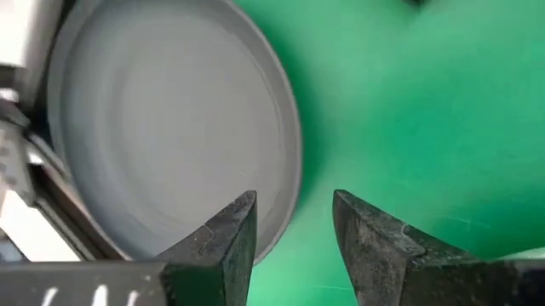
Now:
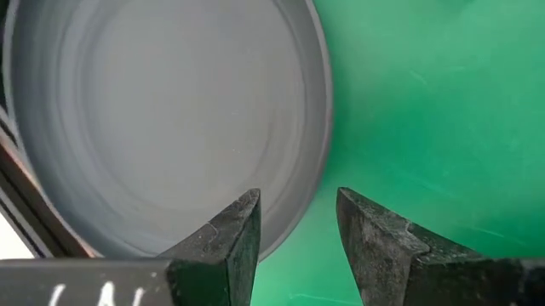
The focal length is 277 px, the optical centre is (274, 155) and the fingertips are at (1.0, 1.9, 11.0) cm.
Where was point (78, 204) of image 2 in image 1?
[119, 225]
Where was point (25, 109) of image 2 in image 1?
[70, 145]
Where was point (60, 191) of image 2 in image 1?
[104, 215]
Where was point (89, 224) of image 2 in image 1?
[132, 239]
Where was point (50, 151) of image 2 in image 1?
[90, 178]
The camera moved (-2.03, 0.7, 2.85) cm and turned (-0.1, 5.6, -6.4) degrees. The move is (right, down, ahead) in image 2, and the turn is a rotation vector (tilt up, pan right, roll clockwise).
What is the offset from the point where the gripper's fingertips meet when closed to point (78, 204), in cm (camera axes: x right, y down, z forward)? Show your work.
Same point in image 1: (119, 225)
Lens distortion: small
Without the rotation = (119, 225) rotated by (0.1, -5.6, 6.4) degrees = (74, 209)
Shift in y = 209 - 204 = 5 px, too small to triangulate
Depth: about 19.9 cm
Right of the camera: about -14.3 cm
Down from the camera: about 3.6 cm
From the fingertips = (right, down, depth) - fingertips = (-14.3, 3.6, 19.9) - (1.0, 1.9, 11.0) = (-15.3, 1.7, 8.9) cm
Between the fingers? no
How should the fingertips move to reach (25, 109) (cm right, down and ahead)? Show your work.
Same point in image 1: (70, 145)
Lens distortion: small
Without the rotation = (70, 145) rotated by (0.1, -5.6, 6.4) degrees = (28, 118)
Shift in y = 118 - 109 = 9 px, too small to triangulate
Depth: about 19.0 cm
Right of the camera: about -17.3 cm
Down from the camera: about -3.2 cm
From the fingertips = (right, down, depth) - fingertips = (-17.3, -3.2, 19.0) - (1.0, 1.9, 11.0) = (-18.3, -5.1, 8.0) cm
Between the fingers? no
